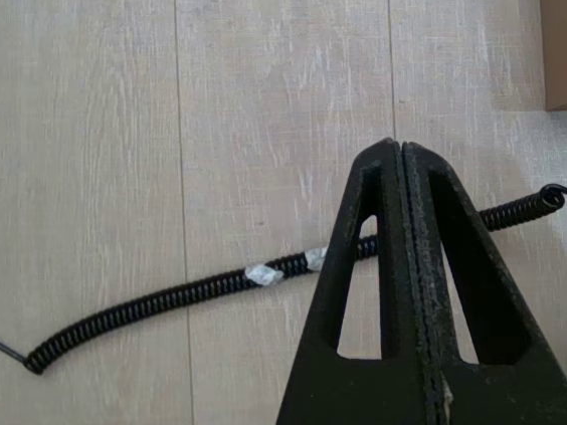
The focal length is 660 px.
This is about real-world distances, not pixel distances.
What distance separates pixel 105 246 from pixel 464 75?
393mm

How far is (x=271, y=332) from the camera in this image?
648 millimetres

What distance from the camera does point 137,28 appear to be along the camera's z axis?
65.5 cm

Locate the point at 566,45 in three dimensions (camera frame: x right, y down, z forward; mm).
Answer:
(255, -150, 563)

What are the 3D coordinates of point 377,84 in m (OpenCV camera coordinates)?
(0.093, -0.127, 0.639)

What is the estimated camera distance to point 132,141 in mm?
657

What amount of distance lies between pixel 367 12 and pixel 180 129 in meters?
0.218

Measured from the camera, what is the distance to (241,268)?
2.137 feet

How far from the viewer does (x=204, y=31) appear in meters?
0.651

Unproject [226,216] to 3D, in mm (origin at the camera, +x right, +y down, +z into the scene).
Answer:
(-54, 3, 651)

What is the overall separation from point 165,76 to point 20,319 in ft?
0.909

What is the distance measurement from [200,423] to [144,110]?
312 millimetres

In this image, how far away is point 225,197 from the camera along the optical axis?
0.651 metres

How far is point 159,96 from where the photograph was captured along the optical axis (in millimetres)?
655

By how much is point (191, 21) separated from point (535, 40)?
0.342m

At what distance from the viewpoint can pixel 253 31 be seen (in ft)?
2.123

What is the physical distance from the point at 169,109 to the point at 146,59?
0.177 feet

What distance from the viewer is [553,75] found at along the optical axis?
59.7 cm
